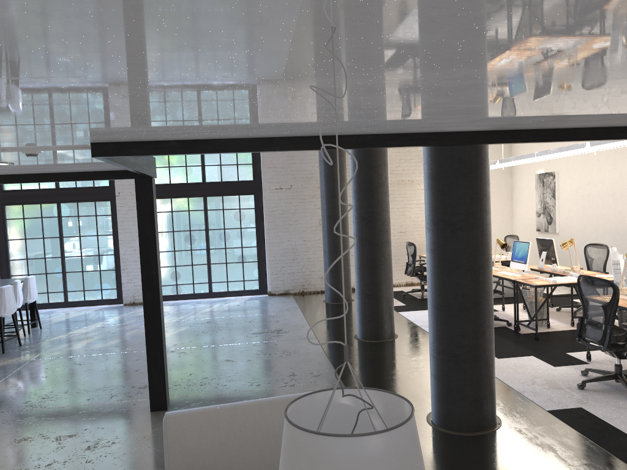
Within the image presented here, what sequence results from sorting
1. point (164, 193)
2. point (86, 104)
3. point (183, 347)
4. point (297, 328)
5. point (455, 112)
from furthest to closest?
point (164, 193) > point (297, 328) > point (183, 347) > point (455, 112) > point (86, 104)

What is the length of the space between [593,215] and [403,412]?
927 centimetres

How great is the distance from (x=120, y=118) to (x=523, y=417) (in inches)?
156

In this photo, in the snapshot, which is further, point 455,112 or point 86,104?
point 455,112

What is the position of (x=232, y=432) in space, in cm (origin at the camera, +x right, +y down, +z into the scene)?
(-43, 101, 288)

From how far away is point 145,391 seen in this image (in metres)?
5.73

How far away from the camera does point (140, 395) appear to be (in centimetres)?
561

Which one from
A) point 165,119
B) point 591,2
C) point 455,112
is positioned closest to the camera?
point 591,2

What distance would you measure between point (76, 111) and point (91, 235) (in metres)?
10.0

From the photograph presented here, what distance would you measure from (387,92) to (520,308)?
25.7ft

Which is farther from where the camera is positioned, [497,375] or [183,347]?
[183,347]

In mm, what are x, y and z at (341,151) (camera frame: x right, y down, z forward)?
(542, -1750, 10331)

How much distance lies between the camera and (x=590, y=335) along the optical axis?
518cm

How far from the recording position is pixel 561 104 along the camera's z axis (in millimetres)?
2581

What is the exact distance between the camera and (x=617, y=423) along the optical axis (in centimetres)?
436

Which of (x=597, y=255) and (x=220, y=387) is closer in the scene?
(x=220, y=387)

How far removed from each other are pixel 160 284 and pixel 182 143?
2288 mm

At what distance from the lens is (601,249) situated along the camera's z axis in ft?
27.7

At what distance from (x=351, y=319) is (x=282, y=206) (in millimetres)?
3668

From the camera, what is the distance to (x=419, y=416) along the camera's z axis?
4712 mm

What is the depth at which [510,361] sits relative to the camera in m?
6.17

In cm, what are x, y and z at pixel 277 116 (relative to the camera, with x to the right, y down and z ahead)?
(-17, -60, 255)

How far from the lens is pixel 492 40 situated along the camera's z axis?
1.49m
